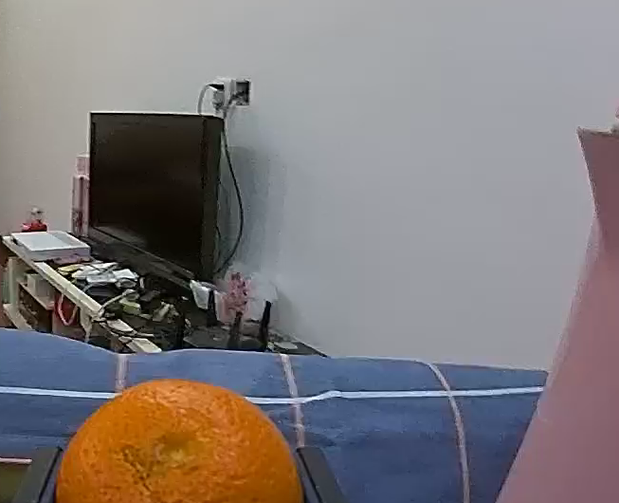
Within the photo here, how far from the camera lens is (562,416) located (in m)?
0.206

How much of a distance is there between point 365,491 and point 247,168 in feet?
4.661

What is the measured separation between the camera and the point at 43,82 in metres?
2.898

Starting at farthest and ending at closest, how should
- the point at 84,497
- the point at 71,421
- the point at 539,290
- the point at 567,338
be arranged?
the point at 539,290, the point at 71,421, the point at 567,338, the point at 84,497

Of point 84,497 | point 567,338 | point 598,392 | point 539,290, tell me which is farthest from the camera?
point 539,290

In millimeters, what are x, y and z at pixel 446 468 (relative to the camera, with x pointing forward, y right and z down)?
(288, 76, 110)

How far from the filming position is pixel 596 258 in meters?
0.197

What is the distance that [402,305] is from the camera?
1259 mm

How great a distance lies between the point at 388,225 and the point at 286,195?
0.345 meters

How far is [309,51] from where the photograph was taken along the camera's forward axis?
4.710ft

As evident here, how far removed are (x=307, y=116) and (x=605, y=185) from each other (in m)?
1.314

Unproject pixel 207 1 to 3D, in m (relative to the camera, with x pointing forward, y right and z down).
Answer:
(1.734, -0.291, -0.806)

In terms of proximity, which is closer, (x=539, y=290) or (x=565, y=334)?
(x=565, y=334)

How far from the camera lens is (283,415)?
28.6cm

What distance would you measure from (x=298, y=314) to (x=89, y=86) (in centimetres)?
159.6

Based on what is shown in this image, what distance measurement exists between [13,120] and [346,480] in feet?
12.219

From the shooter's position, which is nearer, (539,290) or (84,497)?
(84,497)

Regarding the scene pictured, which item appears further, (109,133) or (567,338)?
(109,133)

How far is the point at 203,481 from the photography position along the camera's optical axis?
0.285ft

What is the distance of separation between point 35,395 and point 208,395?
0.657 ft

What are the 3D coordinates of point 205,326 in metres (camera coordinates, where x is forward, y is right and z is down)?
(1.365, -0.247, 0.179)

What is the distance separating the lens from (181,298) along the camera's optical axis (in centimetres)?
152.3

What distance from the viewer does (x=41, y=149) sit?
2.935m
